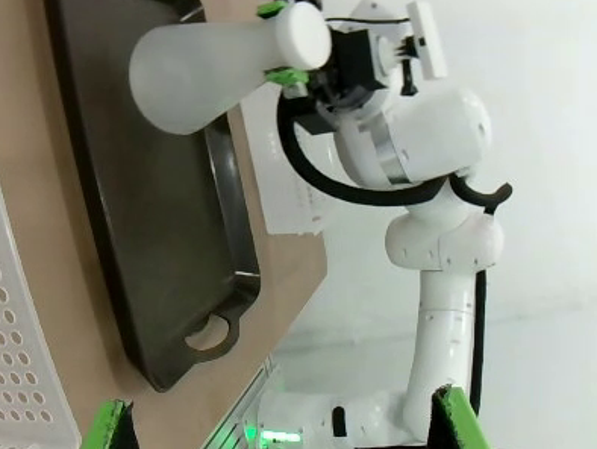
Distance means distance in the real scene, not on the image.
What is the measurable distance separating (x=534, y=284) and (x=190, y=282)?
1.508m

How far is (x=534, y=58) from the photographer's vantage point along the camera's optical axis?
1511mm

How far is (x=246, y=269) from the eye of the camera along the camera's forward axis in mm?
677

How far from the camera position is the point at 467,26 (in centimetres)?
151.5

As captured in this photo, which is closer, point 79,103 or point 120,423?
point 120,423

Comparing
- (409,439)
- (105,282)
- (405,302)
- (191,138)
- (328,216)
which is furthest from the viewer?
(405,302)

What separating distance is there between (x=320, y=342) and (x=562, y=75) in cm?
122.1

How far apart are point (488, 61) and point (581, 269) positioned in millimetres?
763

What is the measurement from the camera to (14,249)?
0.808 feet

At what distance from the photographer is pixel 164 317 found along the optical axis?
1.648ft

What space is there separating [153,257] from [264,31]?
23.0cm

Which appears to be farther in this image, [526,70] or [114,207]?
[526,70]

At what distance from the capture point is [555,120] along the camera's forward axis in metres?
1.562

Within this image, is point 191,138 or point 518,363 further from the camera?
point 518,363

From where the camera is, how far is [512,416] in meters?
1.937

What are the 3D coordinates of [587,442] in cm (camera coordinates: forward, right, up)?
(191.2, 119.6, -87.0)

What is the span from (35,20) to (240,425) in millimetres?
827

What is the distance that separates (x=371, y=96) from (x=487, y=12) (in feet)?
3.885

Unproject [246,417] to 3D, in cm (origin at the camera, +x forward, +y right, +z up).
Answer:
(102.1, -9.9, -37.6)

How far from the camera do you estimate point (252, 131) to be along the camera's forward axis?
2.594 feet

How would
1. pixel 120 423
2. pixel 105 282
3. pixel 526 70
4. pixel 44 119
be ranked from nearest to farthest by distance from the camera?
1. pixel 120 423
2. pixel 44 119
3. pixel 105 282
4. pixel 526 70

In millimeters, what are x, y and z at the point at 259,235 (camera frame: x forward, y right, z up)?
(783, -55, -16)

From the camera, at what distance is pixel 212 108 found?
47.6 centimetres
